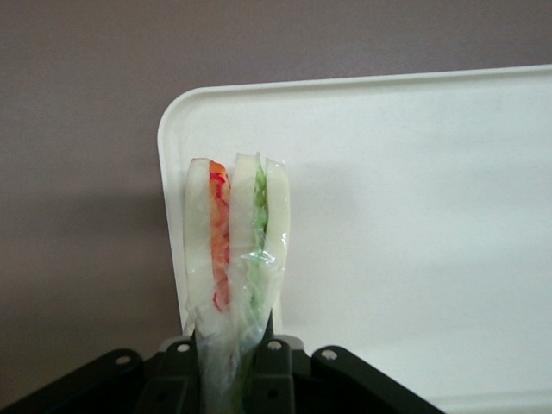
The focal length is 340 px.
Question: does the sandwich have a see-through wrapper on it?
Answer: Yes, clear wrap.

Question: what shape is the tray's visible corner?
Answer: Rounded

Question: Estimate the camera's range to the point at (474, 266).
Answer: ~248 millimetres.

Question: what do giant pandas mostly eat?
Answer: Bamboo

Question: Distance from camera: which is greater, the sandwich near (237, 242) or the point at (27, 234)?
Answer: The point at (27, 234).

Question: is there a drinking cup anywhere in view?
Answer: No, there's no cup in view.

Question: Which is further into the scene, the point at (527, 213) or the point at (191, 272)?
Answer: The point at (527, 213).

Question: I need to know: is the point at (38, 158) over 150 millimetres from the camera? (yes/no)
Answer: Yes.

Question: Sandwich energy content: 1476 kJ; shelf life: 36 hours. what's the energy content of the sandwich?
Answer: The sandwich's energy content is 1476 kJ.

